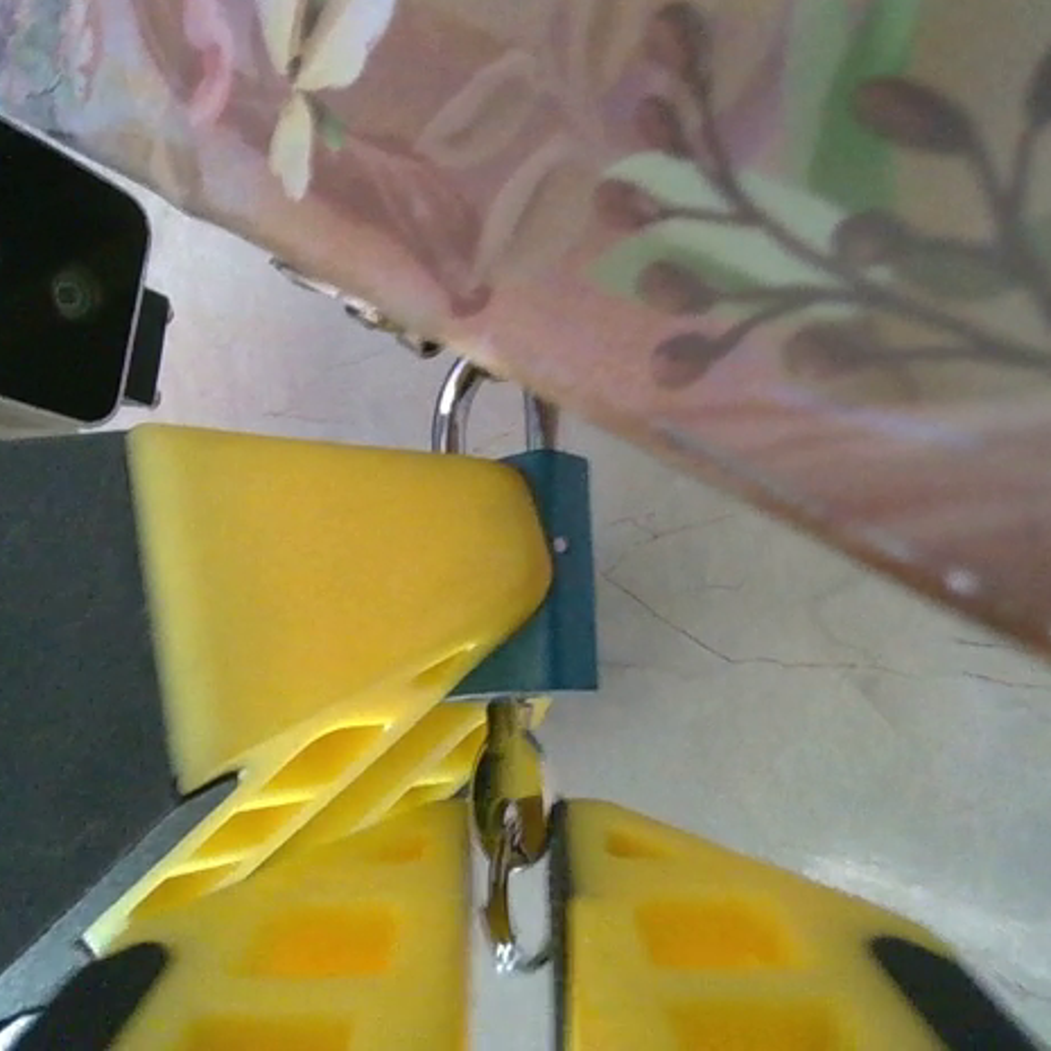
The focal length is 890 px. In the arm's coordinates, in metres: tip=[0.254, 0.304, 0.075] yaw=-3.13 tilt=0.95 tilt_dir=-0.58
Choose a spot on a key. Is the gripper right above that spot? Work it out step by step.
Key: pixel (511, 787)
Going straight down, the gripper lands at: (540, 837)
Error right in the picture ≈ -0.004 m
Error up in the picture ≈ 0.005 m
Picture right, in the arm's axes = (cos(yaw), sin(yaw)) = (cos(-3.13), sin(-3.13)) = (-1.000, -0.012)
Picture up, in the arm's axes = (-sin(yaw), cos(yaw)) = (0.012, -1.000)
Move = error right × picture right + error up × picture up = -0.004 × (-1.000, -0.012) + 0.005 × (0.012, -1.000) = (0.004, -0.005) m
Goal = tip + move = (0.254, 0.304) + (0.004, -0.005) = (0.258, 0.299) m
Distance to move = √(0.004² + (-0.005)²) = 0.006 m
Lined up (within 0.02 m)? 0.006 < 0.02, so yes
